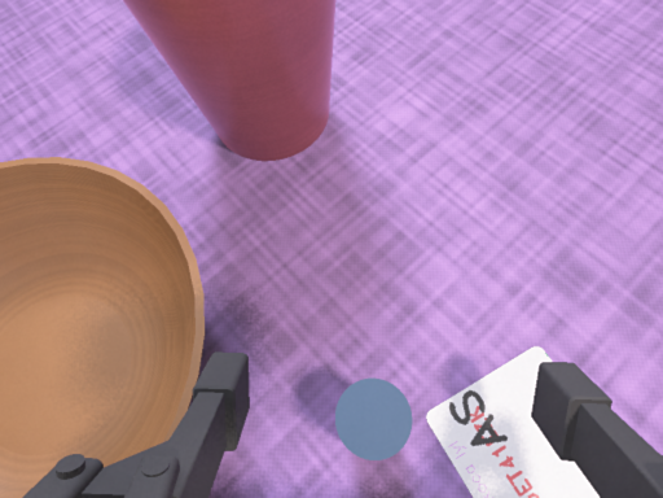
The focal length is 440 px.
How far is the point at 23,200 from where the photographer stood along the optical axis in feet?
0.60

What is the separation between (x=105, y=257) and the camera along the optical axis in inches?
7.59

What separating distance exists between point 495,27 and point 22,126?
10.55 inches

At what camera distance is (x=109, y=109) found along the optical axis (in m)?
0.24

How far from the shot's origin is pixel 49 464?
16.5 cm

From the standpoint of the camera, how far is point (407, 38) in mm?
248

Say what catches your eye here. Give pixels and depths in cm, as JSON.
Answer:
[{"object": "card", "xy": [505, 437], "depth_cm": 16.1}, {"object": "bowl", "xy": [89, 318], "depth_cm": 18.9}, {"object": "cylinder", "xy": [373, 419], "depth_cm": 11.2}, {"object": "cup", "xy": [250, 66], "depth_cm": 15.7}]

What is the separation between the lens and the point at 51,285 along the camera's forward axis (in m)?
0.20

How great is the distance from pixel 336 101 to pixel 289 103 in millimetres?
57

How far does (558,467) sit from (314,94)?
0.565ft

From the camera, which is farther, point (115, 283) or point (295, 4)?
point (115, 283)

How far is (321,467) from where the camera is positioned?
162 millimetres

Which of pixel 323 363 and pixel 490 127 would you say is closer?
pixel 323 363

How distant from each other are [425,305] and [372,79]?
12.8 centimetres

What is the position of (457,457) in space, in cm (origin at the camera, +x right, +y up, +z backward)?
(4.6, -7.5, -16.0)

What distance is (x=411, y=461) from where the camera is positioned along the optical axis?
0.16m

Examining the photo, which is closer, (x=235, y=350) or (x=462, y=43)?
(x=235, y=350)

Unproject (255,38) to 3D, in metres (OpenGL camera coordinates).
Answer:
(-0.025, 0.070, -0.145)
